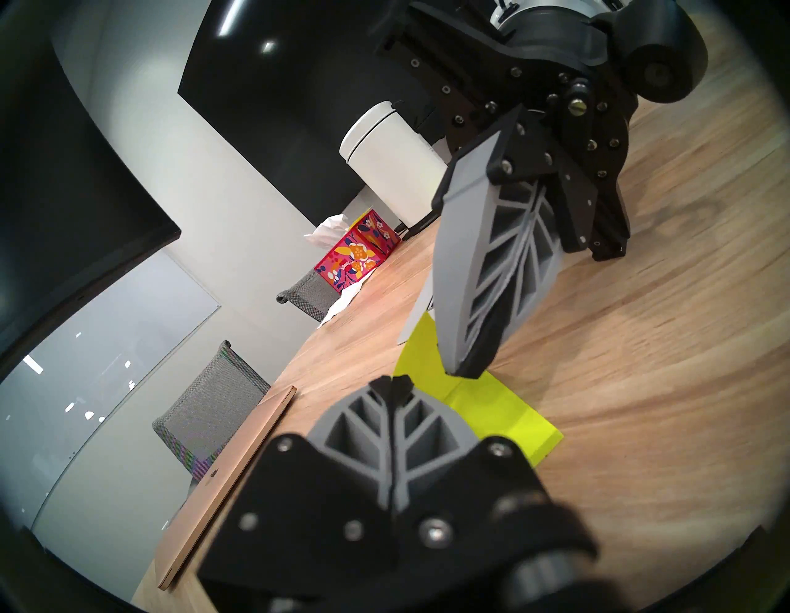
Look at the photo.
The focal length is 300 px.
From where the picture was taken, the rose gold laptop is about 11 inches away.
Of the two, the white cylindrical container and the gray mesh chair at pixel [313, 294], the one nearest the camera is the white cylindrical container.
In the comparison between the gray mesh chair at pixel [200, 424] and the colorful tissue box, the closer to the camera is the colorful tissue box.
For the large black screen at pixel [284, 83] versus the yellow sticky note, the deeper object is the large black screen.
